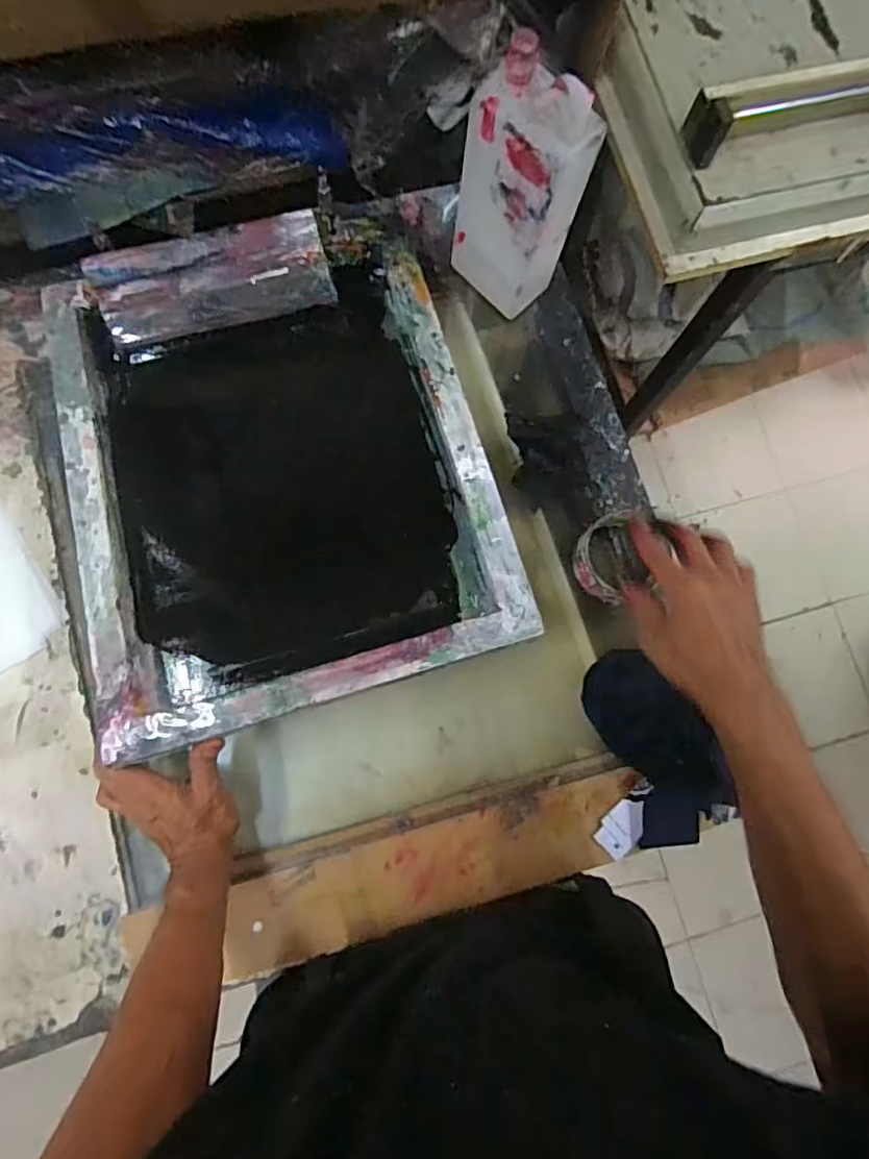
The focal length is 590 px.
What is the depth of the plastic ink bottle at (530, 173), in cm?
52.0
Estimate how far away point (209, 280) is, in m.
0.555
